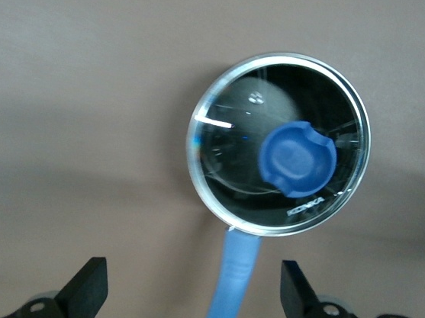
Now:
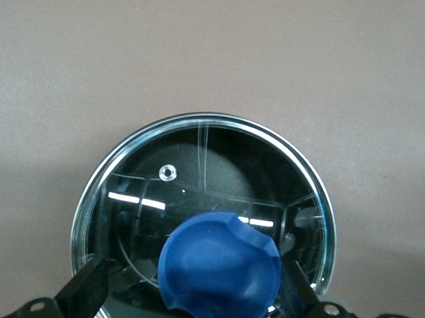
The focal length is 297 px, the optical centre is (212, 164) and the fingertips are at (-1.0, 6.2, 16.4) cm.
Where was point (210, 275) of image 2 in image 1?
[291, 163]
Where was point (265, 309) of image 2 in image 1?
[322, 184]
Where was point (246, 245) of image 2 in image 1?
[313, 144]
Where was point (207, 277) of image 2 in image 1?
[289, 164]
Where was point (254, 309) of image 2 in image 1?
[316, 184]
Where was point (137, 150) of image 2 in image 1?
[233, 82]
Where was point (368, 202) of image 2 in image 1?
[397, 127]
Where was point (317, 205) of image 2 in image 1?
[358, 128]
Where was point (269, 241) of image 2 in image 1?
[330, 141]
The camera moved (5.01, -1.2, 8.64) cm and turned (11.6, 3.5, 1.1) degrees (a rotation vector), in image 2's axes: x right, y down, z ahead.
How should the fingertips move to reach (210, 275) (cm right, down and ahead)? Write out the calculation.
Same point in image 1: (291, 163)
Lens distortion: small
With the camera's turn undone = (291, 163) rotated by (-11.6, -3.5, -1.1) degrees = (274, 222)
Parallax in x = 274 - 210 = 64 px
Pixels from centre = 274 - 212 = 62 px
Depth = (focal length * move right - pixels from centre * move ahead) / parallax = (297 * 5.01 - 62 * 8.64) / 64 = (1487.97 - 535.68) / 64 = 952.29 / 64 = 14.9 cm
Right of the camera = (x - centre x) * depth / focal length = (210 - 212) * 14.9 / 297 = -0.1 cm
Down from the camera = (y - centre y) * depth / focal length = (275 - 164) * 14.9 / 297 = 5.6 cm
Offset = (right, down, depth) - fingertips = (-0.1, 5.6, 14.9) - (-1.0, 6.2, 16.4) = (0.9, -0.6, -1.5) cm
Is that point where the fingertips would close? yes
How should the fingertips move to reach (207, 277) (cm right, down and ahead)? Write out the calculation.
Same point in image 1: (289, 164)
Lens distortion: small
With the camera's turn undone = (289, 164) rotated by (-11.6, -3.5, -1.1) degrees = (272, 223)
Parallax in x = 272 - 207 = 65 px
Pixels from centre = 272 - 212 = 60 px
Depth = (focal length * move right - pixels from centre * move ahead) / parallax = (297 * 5.01 - 60 * 8.64) / 65 = (1487.97 - 518.4) / 65 = 969.57 / 65 = 14.9 cm
Right of the camera = (x - centre x) * depth / focal length = (207 - 212) * 14.9 / 297 = -0.3 cm
Down from the camera = (y - centre y) * depth / focal length = (277 - 164) * 14.9 / 297 = 5.7 cm
Offset = (right, down, depth) - fingertips = (-0.3, 5.7, 14.9) - (-1.0, 6.2, 16.4) = (0.7, -0.5, -1.5) cm
Is that point where the fingertips would close? yes
